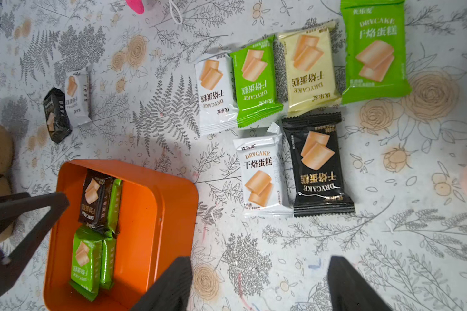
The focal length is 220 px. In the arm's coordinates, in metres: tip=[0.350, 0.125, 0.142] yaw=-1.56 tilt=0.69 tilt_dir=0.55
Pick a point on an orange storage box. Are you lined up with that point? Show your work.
Orange storage box: at (158, 196)
Spot straight below the gripper: (309, 217)
Error right in the picture ~ -0.141 m
Error up in the picture ~ 0.016 m
Picture right, in the arm's axes = (cos(yaw), sin(yaw)) = (cos(-1.56), sin(-1.56)) = (0.011, -1.000)
Picture up, in the arm's axes = (-sin(yaw), cos(yaw)) = (1.000, 0.011)
Move = error right * picture right + error up * picture up = -0.141 * (0.011, -1.000) + 0.016 * (1.000, 0.011) = (0.014, 0.141) m
New position = tip + move = (0.350, 0.125) + (0.014, 0.141) = (0.364, 0.266) m
Length of the move = sqrt(0.014**2 + 0.141**2) = 0.142 m
Lined up (within 0.02 m)? 0.142 >= 0.02, so no
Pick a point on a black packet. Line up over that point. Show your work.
Black packet: at (321, 197)
Spot straight below the gripper: (309, 217)
Error right in the picture ~ 0.012 m
Error up in the picture ~ 0.018 m
Picture right, in the arm's axes = (cos(yaw), sin(yaw)) = (cos(-1.56), sin(-1.56)) = (0.011, -1.000)
Picture up, in the arm's axes = (-sin(yaw), cos(yaw)) = (1.000, 0.011)
Move = error right * picture right + error up * picture up = 0.012 * (0.011, -1.000) + 0.018 * (1.000, 0.011) = (0.018, -0.012) m
New position = tip + move = (0.350, 0.125) + (0.018, -0.012) = (0.368, 0.113) m
Length of the move = sqrt(0.018**2 + (-0.012)**2) = 0.022 m
Lined up to begin with (within 0.02 m)? 0.022 >= 0.02, so no
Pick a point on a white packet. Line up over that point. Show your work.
White packet: at (214, 69)
Spot straight below the gripper: (309, 217)
Error right in the picture ~ -0.100 m
Error up in the picture ~ 0.145 m
Picture right, in the arm's axes = (cos(yaw), sin(yaw)) = (cos(-1.56), sin(-1.56)) = (0.011, -1.000)
Picture up, in the arm's axes = (-sin(yaw), cos(yaw)) = (1.000, 0.011)
Move = error right * picture right + error up * picture up = -0.100 * (0.011, -1.000) + 0.145 * (1.000, 0.011) = (0.144, 0.102) m
New position = tip + move = (0.350, 0.125) + (0.144, 0.102) = (0.494, 0.227) m
Length of the move = sqrt(0.144**2 + 0.102**2) = 0.176 m
Lined up to begin with (within 0.02 m)? 0.176 >= 0.02, so no
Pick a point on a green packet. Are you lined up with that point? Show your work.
Green packet: at (373, 15)
Spot straight below the gripper: (309, 217)
Error right in the picture ~ 0.060 m
Error up in the picture ~ 0.160 m
Picture right, in the arm's axes = (cos(yaw), sin(yaw)) = (cos(-1.56), sin(-1.56)) = (0.011, -1.000)
Picture up, in the arm's axes = (-sin(yaw), cos(yaw)) = (1.000, 0.011)
Move = error right * picture right + error up * picture up = 0.060 * (0.011, -1.000) + 0.160 * (1.000, 0.011) = (0.161, -0.058) m
New position = tip + move = (0.350, 0.125) + (0.161, -0.058) = (0.511, 0.067) m
Length of the move = sqrt(0.161**2 + (-0.058)**2) = 0.171 m
Lined up (within 0.02 m)? 0.171 >= 0.02, so no
